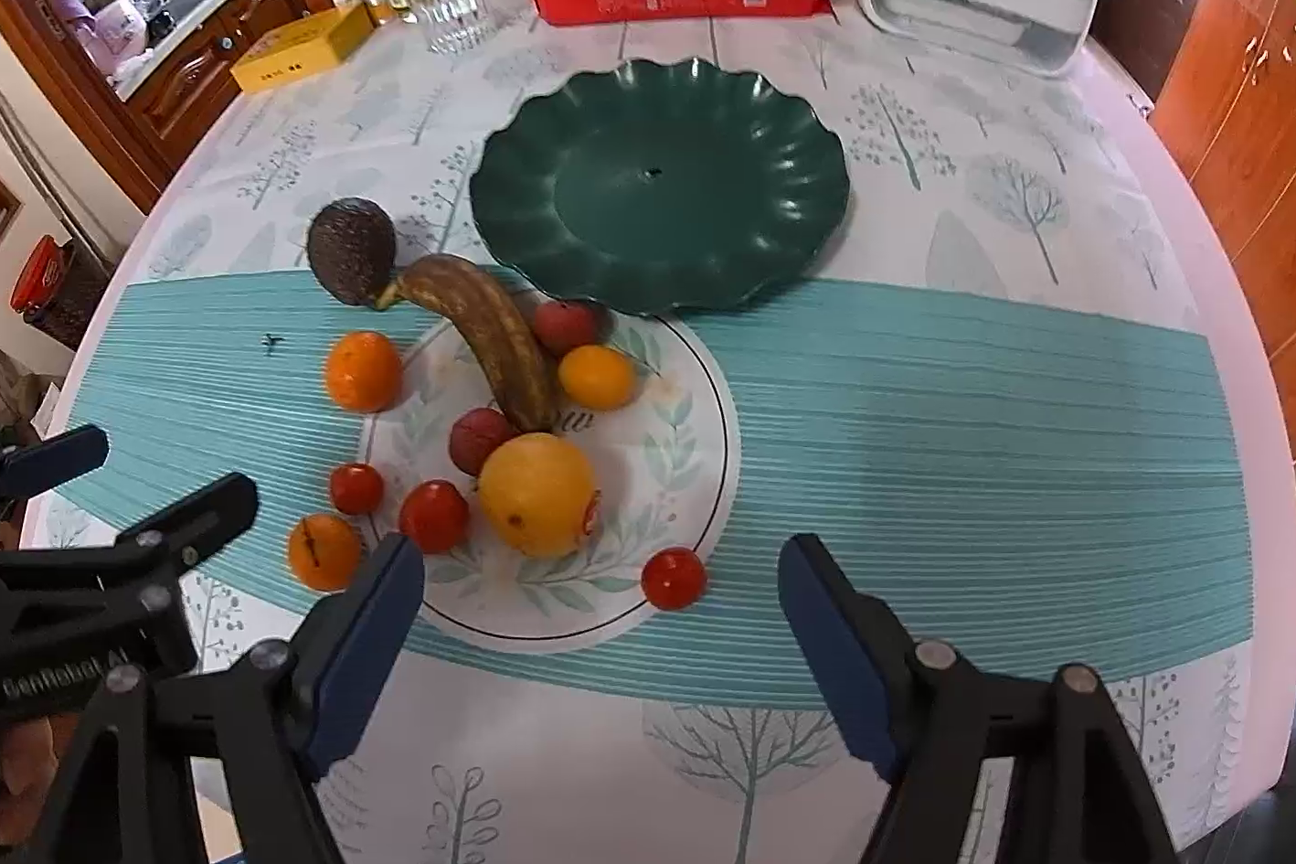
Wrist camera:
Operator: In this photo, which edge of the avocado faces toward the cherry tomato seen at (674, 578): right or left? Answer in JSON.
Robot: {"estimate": "right"}
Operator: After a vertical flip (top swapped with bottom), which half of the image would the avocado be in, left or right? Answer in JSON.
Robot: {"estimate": "left"}
